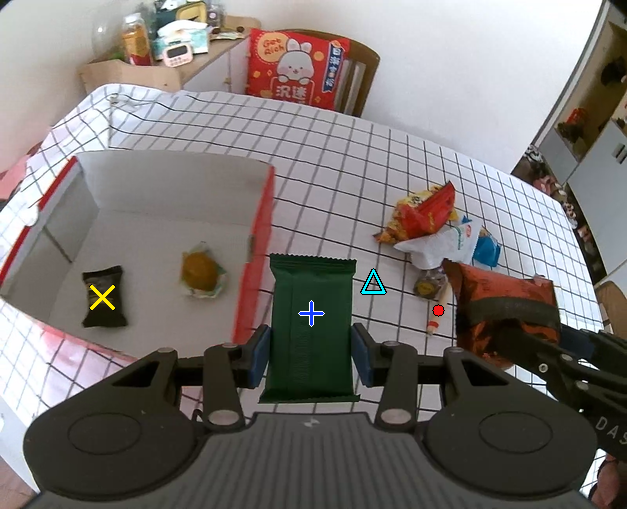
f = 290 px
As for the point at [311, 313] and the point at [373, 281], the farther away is the point at [373, 281].
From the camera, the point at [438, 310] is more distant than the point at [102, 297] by 3 inches.
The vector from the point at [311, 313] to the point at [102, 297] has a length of 10 inches.
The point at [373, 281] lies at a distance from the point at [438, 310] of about 4 inches.
